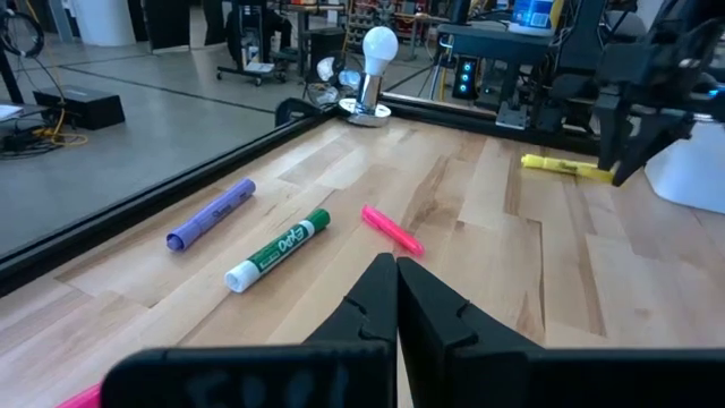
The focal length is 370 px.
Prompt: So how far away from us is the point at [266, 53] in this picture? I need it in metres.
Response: 3.862 m

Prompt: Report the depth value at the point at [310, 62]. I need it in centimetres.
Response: 359.2 cm

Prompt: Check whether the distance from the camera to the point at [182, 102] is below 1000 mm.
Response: no

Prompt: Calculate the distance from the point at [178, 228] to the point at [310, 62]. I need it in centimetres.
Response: 360.7 cm

